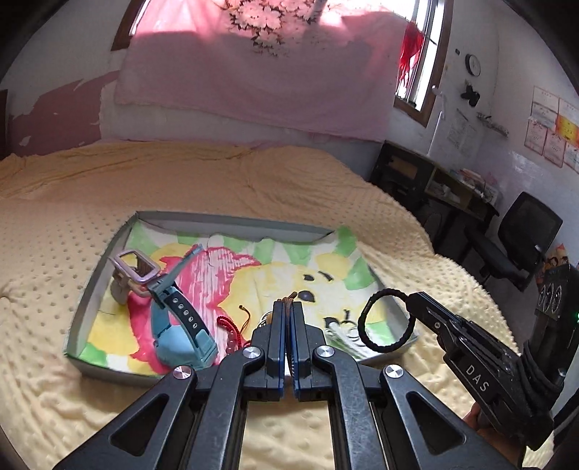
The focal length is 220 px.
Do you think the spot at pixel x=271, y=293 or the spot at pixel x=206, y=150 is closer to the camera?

The spot at pixel x=271, y=293

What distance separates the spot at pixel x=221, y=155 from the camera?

81.0 centimetres

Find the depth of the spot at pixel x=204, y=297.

23.1 centimetres

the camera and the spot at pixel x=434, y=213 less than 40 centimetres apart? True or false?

False

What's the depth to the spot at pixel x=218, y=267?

27.3 centimetres

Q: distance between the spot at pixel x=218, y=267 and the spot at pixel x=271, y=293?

7.5 centimetres

